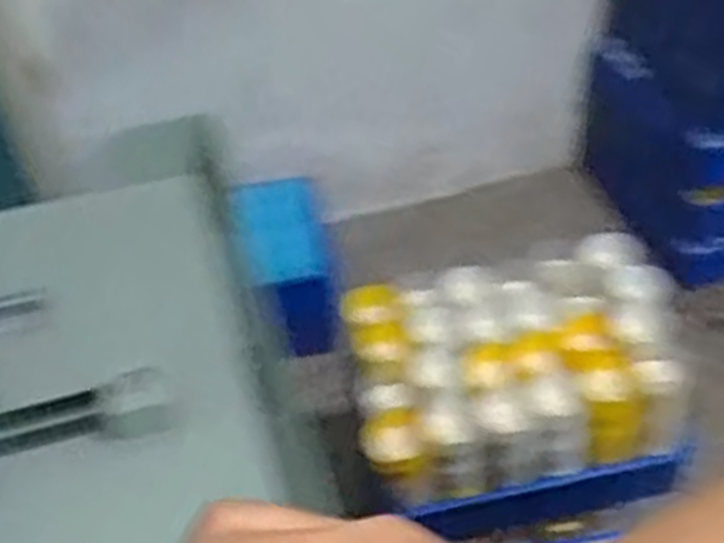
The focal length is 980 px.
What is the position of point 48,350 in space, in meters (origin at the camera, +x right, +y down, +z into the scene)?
(-0.321, 0.081, 1.023)

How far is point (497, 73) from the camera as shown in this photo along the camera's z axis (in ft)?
6.402

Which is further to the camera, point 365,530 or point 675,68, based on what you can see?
point 675,68

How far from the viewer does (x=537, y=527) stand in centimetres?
123.7

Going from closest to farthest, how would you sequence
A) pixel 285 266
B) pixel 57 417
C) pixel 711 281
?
pixel 57 417, pixel 285 266, pixel 711 281

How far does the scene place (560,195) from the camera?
6.340 feet

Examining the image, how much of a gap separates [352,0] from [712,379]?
92.1 centimetres

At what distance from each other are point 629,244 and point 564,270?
111mm

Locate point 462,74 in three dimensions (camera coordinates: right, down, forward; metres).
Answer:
(0.201, -0.394, 1.961)

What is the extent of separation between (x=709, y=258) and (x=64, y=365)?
3.927 ft

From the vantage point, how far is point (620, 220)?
1949mm

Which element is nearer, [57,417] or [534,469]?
[57,417]

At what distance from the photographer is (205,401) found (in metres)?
1.018

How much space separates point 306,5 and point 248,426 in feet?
3.293

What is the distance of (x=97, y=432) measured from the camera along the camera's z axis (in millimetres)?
959

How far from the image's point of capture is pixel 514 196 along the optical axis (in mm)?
1920

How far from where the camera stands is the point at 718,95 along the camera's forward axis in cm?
163.9

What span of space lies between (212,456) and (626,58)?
1029mm

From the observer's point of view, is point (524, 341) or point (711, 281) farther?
point (711, 281)

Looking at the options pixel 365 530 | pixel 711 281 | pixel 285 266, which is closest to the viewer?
pixel 365 530

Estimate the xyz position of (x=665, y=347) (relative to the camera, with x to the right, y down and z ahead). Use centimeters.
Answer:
(35.4, 8.9, 112.4)

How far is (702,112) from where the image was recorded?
167.8 cm

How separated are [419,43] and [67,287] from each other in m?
1.040
